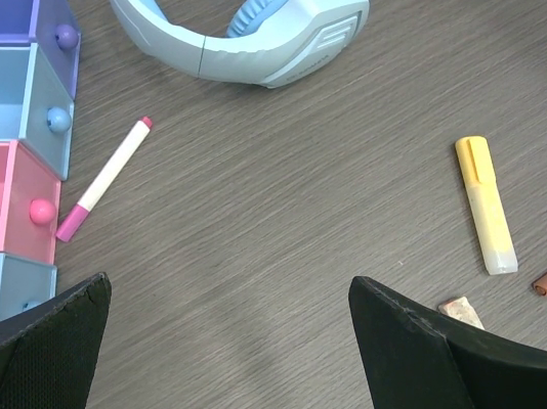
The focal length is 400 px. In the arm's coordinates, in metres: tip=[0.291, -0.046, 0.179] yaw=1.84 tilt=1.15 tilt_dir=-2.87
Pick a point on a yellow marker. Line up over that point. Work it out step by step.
Yellow marker: at (472, 149)
Spot straight below the gripper: (237, 315)
Offset right in the image: about 0.194 m
Offset up in the image: about 0.132 m
Image right, in the arm's axes = (cos(yaw), sin(yaw)) = (cos(1.84), sin(1.84)) = (-0.266, 0.964)
Image up, in the arm's axes = (-sin(yaw), cos(yaw)) = (-0.964, -0.266)
Move = offset right * image right + offset up * image up = 0.194 * (-0.266, 0.964) + 0.132 * (-0.964, -0.266) = (-0.179, 0.152) m
Goal = tip + move = (0.291, -0.046) + (-0.179, 0.152) = (0.112, 0.106) m
Length of the move = sqrt((-0.179)^2 + 0.152^2) = 0.235 m
Lined up already (within 0.02 m)? 0.235 >= 0.02, so no
